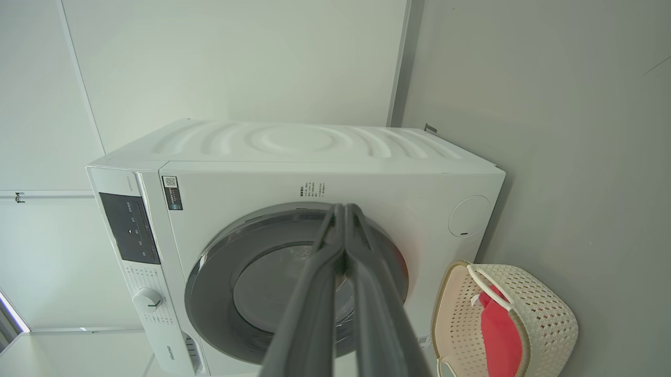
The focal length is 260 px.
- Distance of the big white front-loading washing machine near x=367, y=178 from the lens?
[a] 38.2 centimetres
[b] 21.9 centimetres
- [a]
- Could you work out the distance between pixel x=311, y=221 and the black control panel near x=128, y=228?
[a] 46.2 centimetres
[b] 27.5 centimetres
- [b]
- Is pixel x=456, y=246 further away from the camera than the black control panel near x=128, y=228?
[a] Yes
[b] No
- [a]
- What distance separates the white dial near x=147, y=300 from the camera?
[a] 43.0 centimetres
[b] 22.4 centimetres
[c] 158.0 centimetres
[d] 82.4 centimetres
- [a]
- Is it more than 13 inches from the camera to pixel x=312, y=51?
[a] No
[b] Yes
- [b]
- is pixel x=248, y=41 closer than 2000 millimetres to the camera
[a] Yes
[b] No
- [a]
